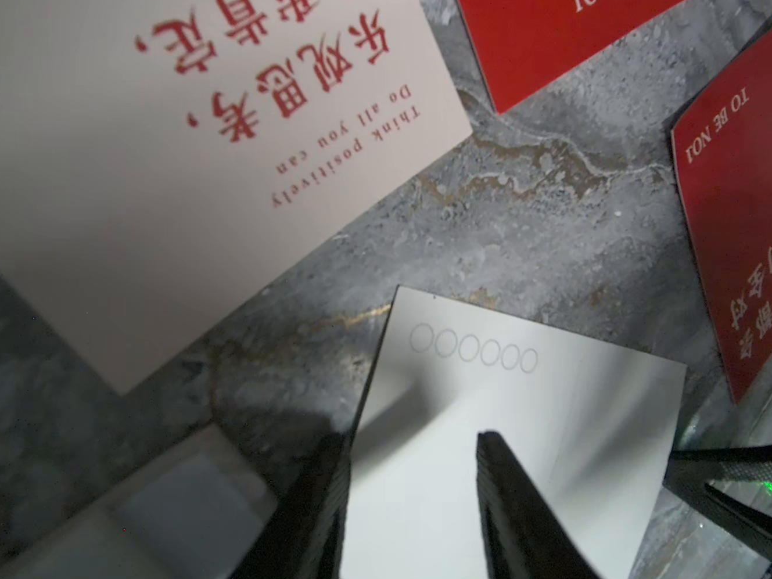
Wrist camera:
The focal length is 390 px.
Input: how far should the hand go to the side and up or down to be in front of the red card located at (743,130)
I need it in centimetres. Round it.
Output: right 14 / up 5
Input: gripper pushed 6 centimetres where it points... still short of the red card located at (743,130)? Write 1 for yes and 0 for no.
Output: 1
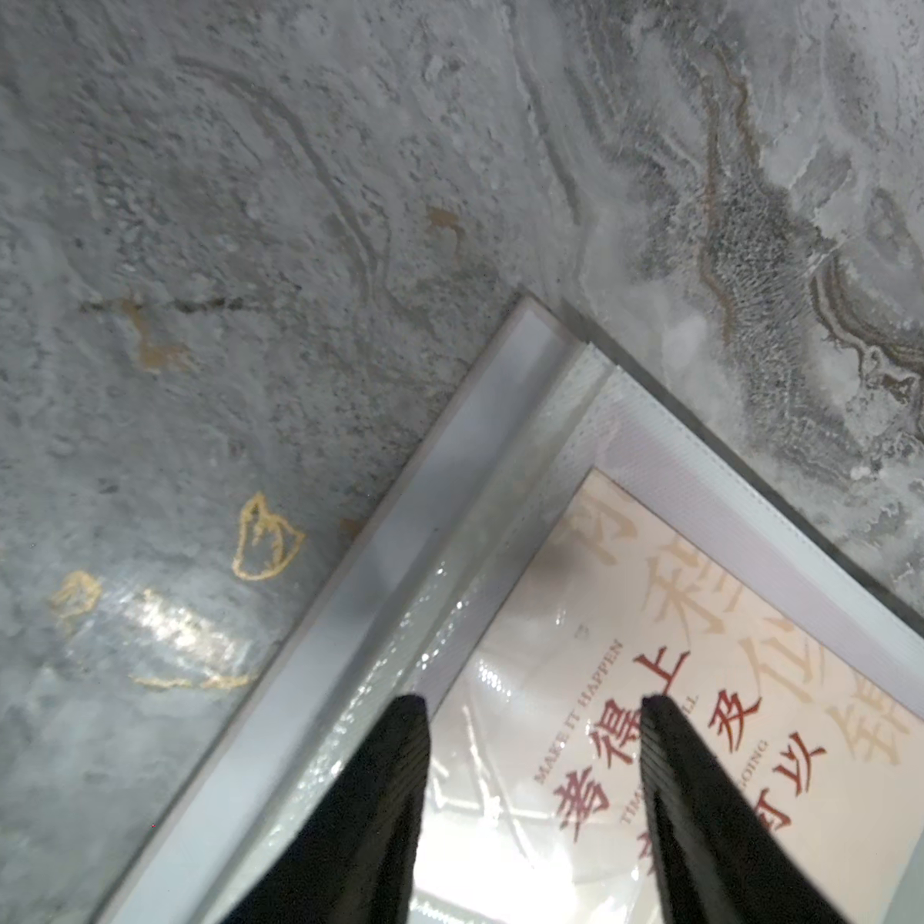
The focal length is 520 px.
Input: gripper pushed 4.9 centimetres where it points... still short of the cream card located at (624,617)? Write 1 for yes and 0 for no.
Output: 0
